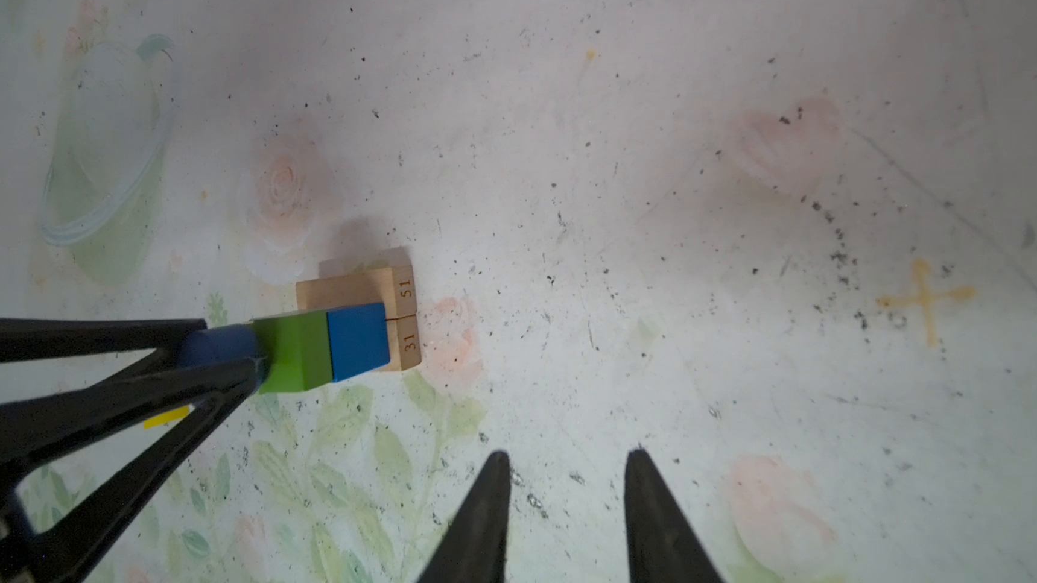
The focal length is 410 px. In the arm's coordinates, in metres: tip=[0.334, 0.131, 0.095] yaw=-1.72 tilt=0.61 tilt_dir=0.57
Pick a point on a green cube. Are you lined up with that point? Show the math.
Green cube: at (294, 335)
Going straight down, the gripper lands at: (645, 365)
Offset right in the picture ≈ -0.132 m
Offset up in the picture ≈ 0.013 m
Picture right, in the arm's axes = (cos(yaw), sin(yaw)) = (cos(-1.72), sin(-1.72)) = (-0.149, -0.989)
Picture up, in the arm's axes = (-sin(yaw), cos(yaw)) = (0.989, -0.149)
Move = offset right × picture right + offset up × picture up = -0.132 × (-0.149, -0.989) + 0.013 × (0.989, -0.149) = (0.033, 0.129) m
New position = tip + move = (0.334, 0.131) + (0.033, 0.129) = (0.367, 0.260) m
Length of the move = √(0.033² + 0.129²) = 0.133 m
Lined up (within 0.02 m)? 0.133 ≥ 0.02, so no
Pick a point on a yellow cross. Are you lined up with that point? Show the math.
Yellow cross: at (922, 270)
Going straight down, the gripper lands at: (645, 365)
Offset right in the picture ≈ 0.092 m
Offset up in the picture ≈ 0.040 m
Picture right, in the arm's axes = (cos(yaw), sin(yaw)) = (cos(-1.72), sin(-1.72)) = (-0.149, -0.989)
Picture up, in the arm's axes = (-sin(yaw), cos(yaw)) = (0.989, -0.149)
Move = offset right × picture right + offset up × picture up = 0.092 × (-0.149, -0.989) + 0.040 × (0.989, -0.149) = (0.026, -0.097) m
New position = tip + move = (0.334, 0.131) + (0.026, -0.097) = (0.360, 0.034) m
Length of the move = √(0.026² + (-0.097)²) = 0.100 m
Lined up (within 0.02 m)? 0.100 ≥ 0.02, so no
